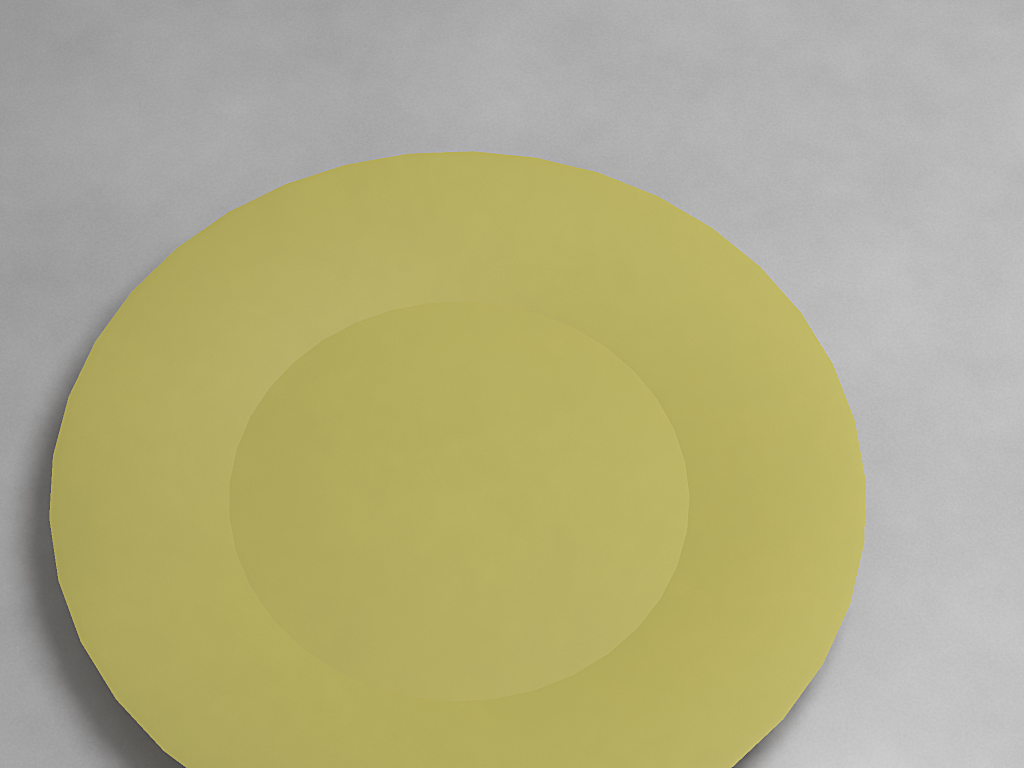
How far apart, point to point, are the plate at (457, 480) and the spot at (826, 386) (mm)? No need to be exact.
About 117 mm
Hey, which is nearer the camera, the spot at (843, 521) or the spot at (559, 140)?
The spot at (843, 521)
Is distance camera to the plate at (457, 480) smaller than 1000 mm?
Yes
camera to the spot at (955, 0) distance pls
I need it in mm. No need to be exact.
About 764 mm
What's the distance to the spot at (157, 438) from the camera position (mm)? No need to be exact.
About 645 mm
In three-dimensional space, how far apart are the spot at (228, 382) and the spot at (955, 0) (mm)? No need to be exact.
About 301 mm
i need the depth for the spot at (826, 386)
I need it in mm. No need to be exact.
About 654 mm
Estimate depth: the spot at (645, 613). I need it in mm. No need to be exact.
About 624 mm
